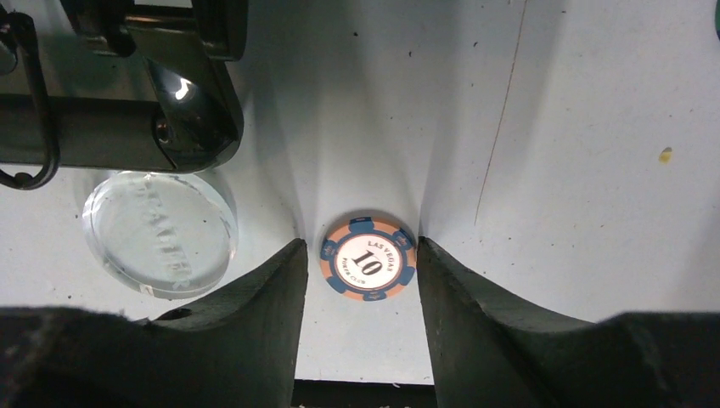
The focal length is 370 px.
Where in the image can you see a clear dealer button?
[160,231]

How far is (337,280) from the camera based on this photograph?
0.517ft

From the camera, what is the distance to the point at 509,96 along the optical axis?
12.6cm

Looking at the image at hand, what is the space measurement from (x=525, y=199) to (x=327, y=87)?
0.09 meters

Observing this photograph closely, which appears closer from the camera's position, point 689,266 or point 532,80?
point 532,80

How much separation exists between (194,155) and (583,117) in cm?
13.4

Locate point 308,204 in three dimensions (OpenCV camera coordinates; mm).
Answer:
(-21, -1, 144)

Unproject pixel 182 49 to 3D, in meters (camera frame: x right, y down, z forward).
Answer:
(-0.042, -0.036, 0.085)

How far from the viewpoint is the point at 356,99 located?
127 mm

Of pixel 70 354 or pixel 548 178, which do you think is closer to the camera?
pixel 70 354

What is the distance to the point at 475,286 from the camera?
9.5 cm

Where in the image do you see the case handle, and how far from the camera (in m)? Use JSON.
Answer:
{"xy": [191, 94], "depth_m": 0.096}

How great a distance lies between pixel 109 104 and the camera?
11.0 centimetres

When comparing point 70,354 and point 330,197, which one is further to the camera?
point 330,197

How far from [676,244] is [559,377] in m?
0.14

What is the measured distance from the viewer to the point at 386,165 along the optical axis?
13.7 centimetres

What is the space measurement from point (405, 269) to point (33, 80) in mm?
137

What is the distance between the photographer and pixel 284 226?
0.487 feet

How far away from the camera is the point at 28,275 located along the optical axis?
0.528 feet
